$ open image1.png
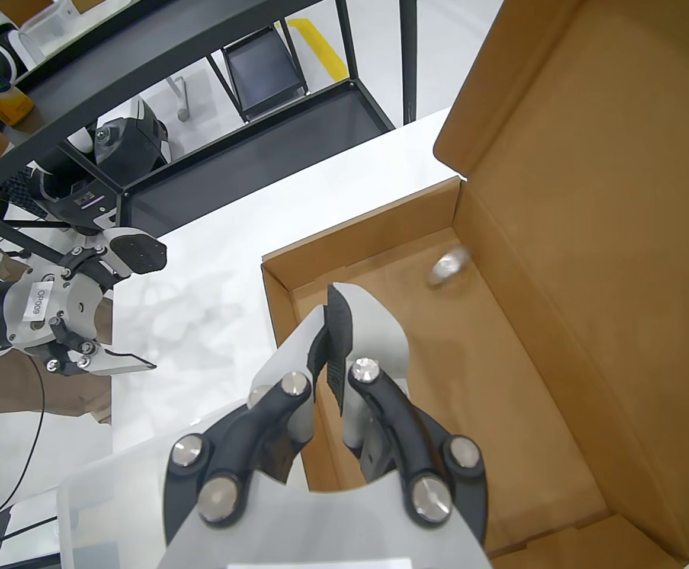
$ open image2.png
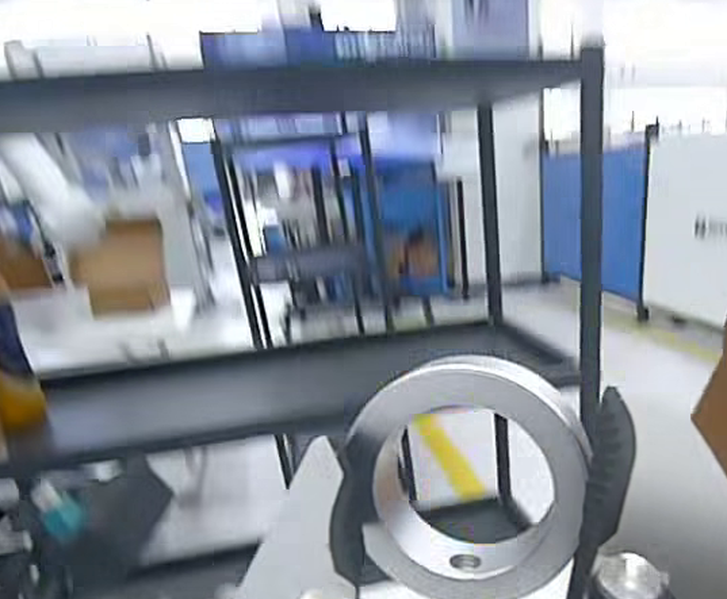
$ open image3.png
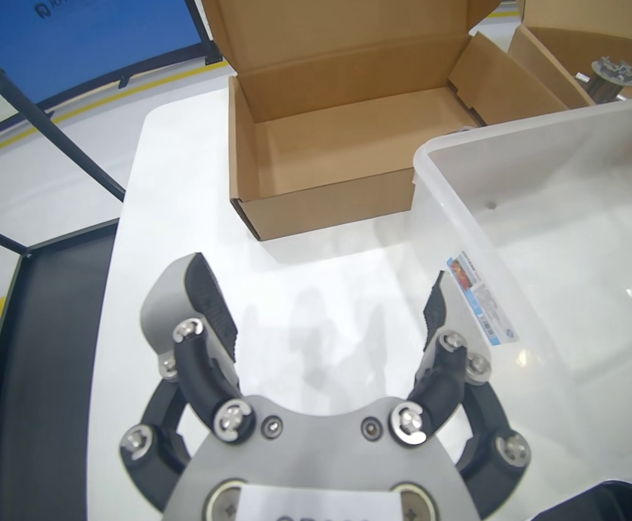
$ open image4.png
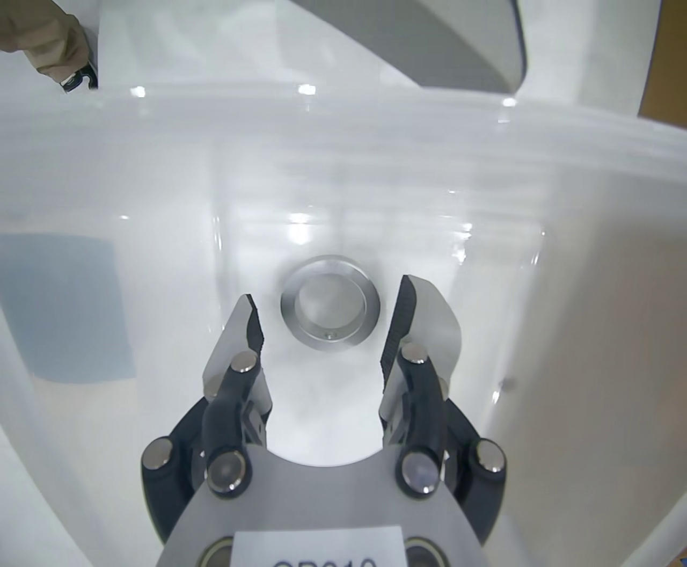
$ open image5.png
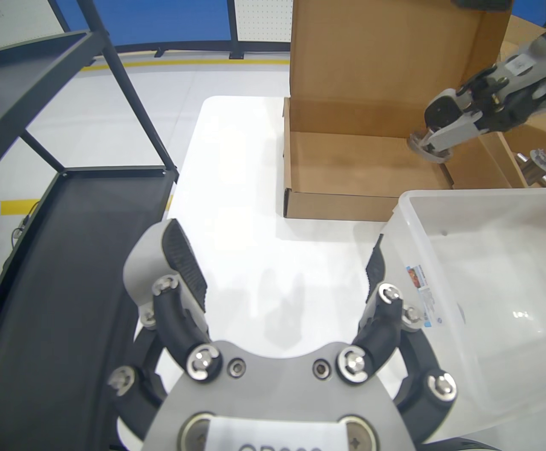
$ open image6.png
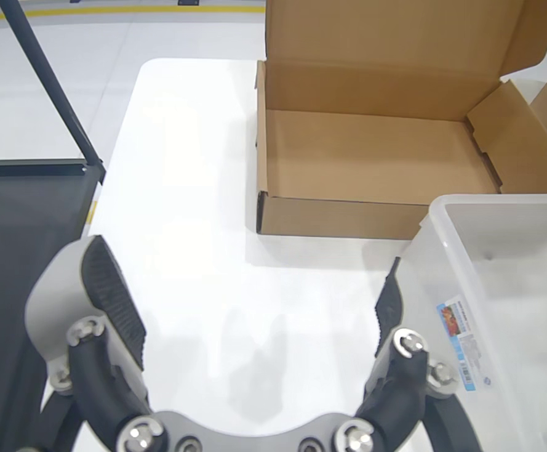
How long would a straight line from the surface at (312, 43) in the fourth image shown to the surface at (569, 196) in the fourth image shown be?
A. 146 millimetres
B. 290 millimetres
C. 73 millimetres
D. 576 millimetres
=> A.
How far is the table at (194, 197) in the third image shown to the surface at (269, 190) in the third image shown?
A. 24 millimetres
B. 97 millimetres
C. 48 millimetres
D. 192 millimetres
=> B.
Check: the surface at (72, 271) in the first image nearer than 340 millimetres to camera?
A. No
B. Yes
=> B.
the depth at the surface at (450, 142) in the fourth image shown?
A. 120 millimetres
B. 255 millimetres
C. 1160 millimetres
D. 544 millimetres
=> A.
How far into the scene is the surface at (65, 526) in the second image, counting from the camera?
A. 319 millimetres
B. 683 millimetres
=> A.
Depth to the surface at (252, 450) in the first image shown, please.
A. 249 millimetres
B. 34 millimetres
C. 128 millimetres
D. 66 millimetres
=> D.
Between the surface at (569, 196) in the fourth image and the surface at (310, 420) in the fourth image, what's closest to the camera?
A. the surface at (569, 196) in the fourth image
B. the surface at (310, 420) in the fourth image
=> A.
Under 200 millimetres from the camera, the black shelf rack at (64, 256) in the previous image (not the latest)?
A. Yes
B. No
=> B.
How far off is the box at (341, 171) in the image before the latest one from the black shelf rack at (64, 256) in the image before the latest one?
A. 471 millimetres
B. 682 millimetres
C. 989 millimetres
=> B.
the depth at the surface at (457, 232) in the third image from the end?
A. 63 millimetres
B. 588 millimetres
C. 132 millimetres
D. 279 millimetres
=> C.
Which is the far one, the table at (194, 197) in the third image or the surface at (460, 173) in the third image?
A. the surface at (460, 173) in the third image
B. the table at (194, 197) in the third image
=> B.
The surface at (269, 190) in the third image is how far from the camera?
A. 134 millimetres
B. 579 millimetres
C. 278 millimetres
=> C.
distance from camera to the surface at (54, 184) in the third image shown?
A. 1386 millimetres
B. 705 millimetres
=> A.
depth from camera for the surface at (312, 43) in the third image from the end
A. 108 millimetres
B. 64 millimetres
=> A.
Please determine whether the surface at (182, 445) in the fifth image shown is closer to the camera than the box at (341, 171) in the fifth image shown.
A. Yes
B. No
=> A.
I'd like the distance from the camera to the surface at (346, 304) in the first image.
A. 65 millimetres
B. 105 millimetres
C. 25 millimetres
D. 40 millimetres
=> B.
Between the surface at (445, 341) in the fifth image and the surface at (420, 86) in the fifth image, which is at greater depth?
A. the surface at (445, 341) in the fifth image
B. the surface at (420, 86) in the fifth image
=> B.
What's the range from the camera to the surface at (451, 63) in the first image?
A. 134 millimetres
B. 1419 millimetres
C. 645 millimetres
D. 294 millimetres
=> B.
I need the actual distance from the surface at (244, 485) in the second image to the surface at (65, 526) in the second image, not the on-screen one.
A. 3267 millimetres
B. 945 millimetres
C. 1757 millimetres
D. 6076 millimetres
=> C.
